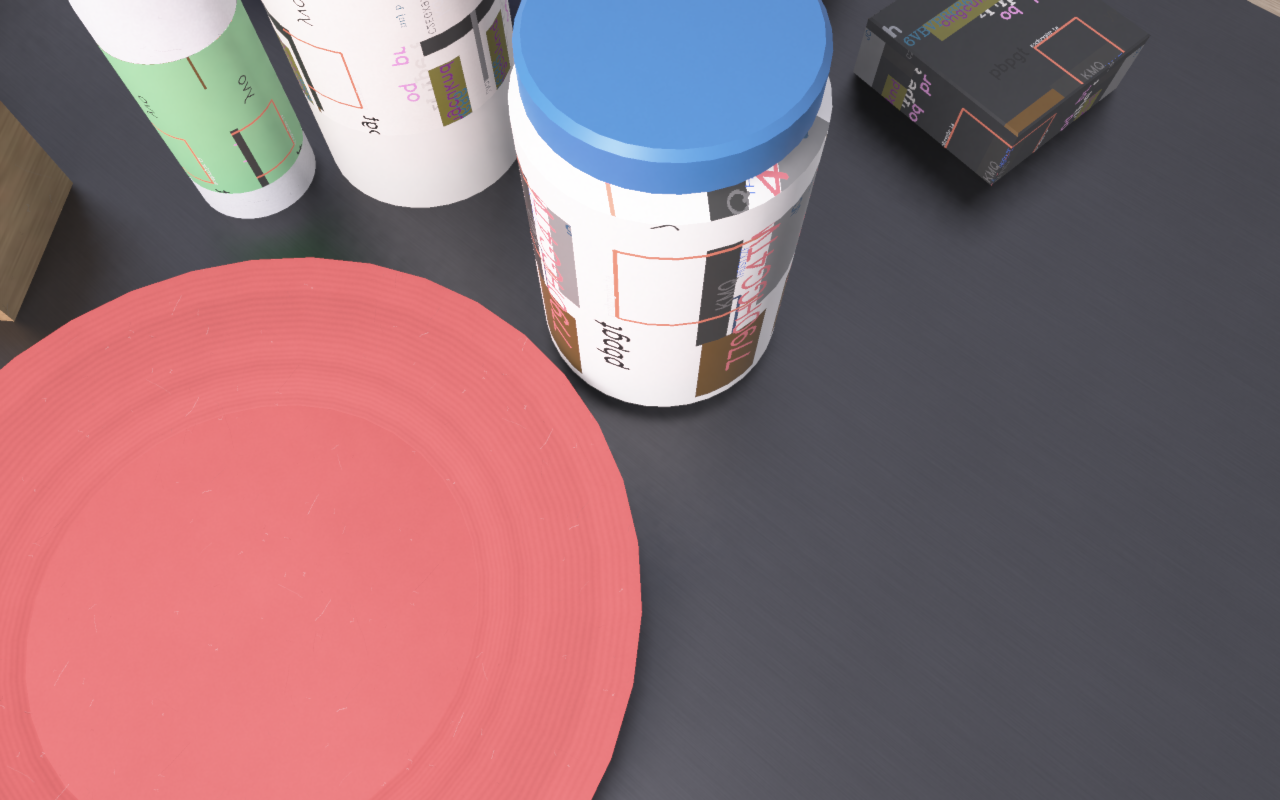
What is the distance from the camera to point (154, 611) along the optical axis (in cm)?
28.0

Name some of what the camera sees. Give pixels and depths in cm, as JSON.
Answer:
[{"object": "box", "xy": [996, 70], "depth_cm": 33.7}]

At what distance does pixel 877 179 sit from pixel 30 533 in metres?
0.312

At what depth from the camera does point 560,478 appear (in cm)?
28.8

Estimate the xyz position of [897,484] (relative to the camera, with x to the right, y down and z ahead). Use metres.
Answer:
(0.084, 0.027, 0.301)

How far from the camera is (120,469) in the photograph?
0.299 m

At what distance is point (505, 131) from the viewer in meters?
0.338

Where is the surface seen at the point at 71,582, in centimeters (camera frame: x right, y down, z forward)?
(-17.3, 5.6, 28.4)

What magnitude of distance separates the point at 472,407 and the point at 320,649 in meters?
0.086

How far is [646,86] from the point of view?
205mm

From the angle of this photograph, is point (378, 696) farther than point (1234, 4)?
No

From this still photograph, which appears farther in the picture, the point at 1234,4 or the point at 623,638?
the point at 1234,4

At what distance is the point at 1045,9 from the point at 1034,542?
202 millimetres

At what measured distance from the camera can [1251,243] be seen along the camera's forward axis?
13.41 inches

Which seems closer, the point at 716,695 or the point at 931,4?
the point at 716,695

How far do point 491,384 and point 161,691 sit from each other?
13.2 centimetres

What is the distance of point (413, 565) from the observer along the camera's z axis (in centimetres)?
28.6

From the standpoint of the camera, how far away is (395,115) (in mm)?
301
